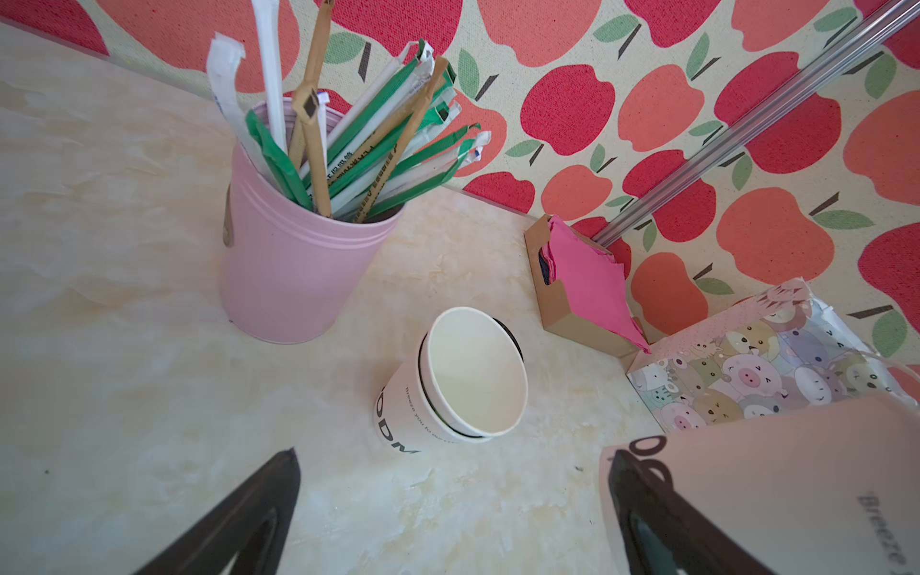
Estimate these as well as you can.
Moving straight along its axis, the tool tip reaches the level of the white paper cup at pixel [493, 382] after 12.7 centimetres.
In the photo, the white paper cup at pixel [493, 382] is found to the right of the gripper.
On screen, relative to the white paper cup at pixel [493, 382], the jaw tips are lower.
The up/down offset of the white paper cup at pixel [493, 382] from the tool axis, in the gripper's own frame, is 8.8 centimetres down.
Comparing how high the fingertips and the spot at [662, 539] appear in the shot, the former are higher.
